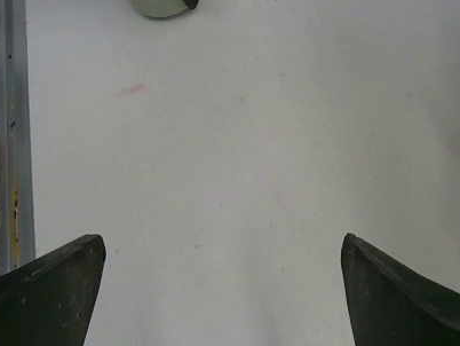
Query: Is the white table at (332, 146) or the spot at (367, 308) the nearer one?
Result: spot at (367, 308)
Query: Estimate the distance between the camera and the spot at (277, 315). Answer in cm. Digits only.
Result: 33.0
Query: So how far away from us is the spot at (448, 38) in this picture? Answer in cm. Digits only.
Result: 42.5
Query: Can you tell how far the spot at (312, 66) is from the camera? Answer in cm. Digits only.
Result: 42.7
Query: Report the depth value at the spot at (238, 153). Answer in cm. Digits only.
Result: 39.5
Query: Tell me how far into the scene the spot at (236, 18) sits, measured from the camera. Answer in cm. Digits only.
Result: 46.3
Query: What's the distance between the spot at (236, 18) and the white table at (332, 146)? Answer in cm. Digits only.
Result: 17.3
